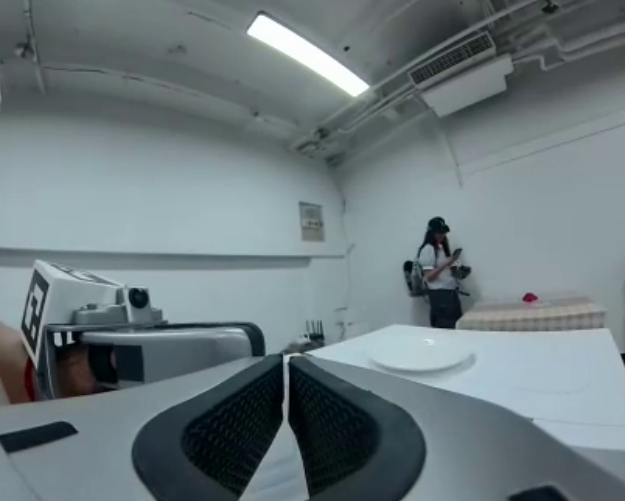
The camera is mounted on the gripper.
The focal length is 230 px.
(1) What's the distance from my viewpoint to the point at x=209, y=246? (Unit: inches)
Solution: About 89.3 inches
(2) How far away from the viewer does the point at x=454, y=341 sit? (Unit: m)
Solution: About 0.362 meters
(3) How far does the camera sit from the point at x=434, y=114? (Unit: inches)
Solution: About 101.6 inches
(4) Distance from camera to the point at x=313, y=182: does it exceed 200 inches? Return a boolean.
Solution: False
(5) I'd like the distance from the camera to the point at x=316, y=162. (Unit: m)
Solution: About 3.464 meters
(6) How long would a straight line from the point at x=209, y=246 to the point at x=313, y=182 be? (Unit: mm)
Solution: About 1807 millimeters
